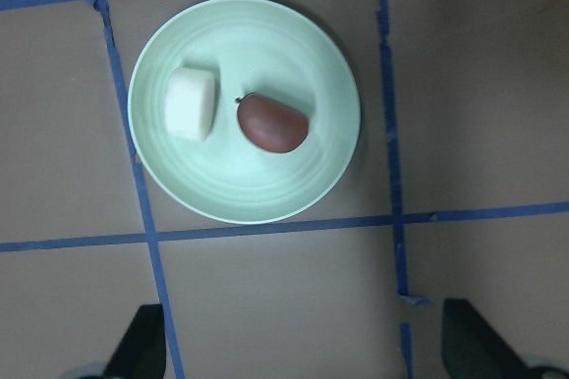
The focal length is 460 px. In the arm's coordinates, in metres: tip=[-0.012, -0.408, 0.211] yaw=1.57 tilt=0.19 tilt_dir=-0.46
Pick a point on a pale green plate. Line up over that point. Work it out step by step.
Pale green plate: at (260, 47)
Going straight down, the gripper lands at: (304, 146)
Error right in the picture ≈ -0.034 m
Error up in the picture ≈ 0.079 m
Picture right, in the arm's axes = (cos(yaw), sin(yaw)) = (cos(1.57), sin(1.57)) = (0.001, 1.000)
Picture up, in the arm's axes = (-sin(yaw), cos(yaw)) = (-1.000, 0.001)
Move = error right * picture right + error up * picture up = -0.034 * (0.001, 1.000) + 0.079 * (-1.000, 0.001) = (-0.079, -0.034) m
Target = tip + move = (-0.012, -0.408) + (-0.079, -0.034) = (-0.091, -0.442) m
Length of the move = sqrt((-0.079)^2 + (-0.034)^2) = 0.086 m
Lined up to begin with (within 0.02 m)? 0.086 >= 0.02, so no
